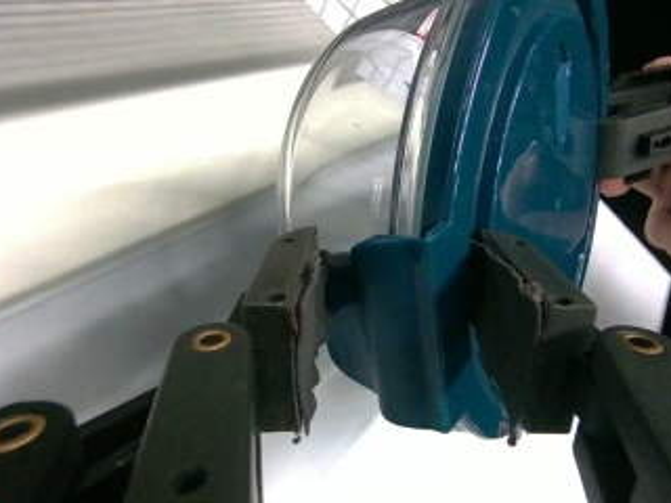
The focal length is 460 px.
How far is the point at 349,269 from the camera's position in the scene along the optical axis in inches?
4.00

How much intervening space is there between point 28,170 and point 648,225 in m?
0.324

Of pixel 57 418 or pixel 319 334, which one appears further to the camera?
pixel 319 334

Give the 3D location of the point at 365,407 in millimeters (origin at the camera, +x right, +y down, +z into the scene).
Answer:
(15, 76, 220)

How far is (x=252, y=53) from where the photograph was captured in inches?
12.04

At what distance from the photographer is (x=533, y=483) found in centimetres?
24.0

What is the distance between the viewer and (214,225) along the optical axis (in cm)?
23.7

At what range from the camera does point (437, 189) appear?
3.71 inches

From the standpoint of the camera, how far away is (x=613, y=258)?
42.4 cm

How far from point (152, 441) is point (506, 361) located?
2.48 inches

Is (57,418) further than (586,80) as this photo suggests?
No

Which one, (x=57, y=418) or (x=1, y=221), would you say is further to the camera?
(x=1, y=221)

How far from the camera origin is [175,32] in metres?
0.281

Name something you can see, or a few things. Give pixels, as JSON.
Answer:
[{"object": "clear bowl", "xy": [353, 116]}]

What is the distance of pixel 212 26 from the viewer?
30.2 centimetres

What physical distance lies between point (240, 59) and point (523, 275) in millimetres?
268

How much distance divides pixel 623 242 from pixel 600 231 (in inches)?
1.50

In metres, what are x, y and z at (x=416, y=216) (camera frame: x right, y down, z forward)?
(0.017, -0.007, 0.095)
